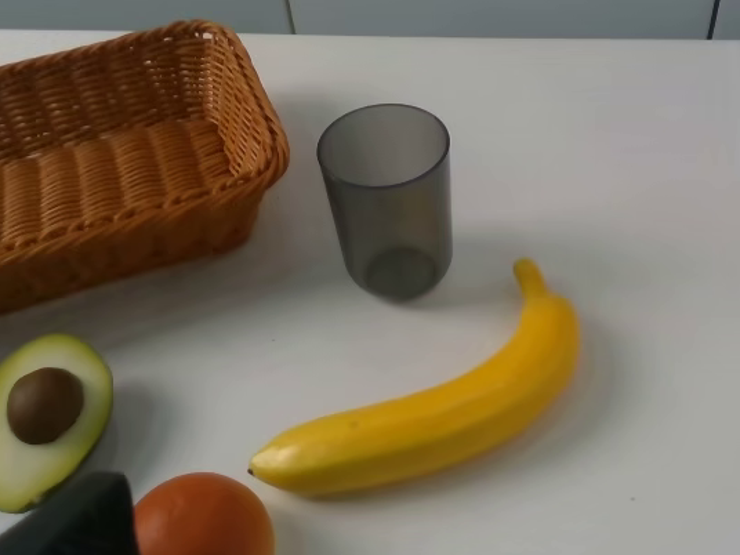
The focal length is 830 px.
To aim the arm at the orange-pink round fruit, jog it 0.098 m to the left and 0.156 m down.
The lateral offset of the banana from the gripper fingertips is 0.002 m to the left.
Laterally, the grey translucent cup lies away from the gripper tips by 0.025 m to the left.
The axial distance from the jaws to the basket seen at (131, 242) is 0.343 m.
